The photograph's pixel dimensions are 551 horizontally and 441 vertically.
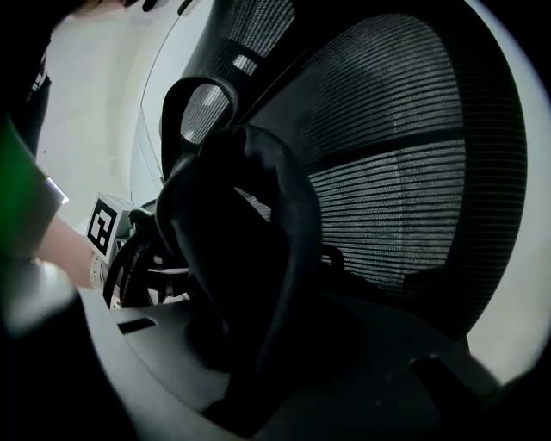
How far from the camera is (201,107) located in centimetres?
29.1

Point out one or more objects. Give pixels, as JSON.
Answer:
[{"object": "thick black strap", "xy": [258, 257]}, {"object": "bag", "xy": [297, 228]}]
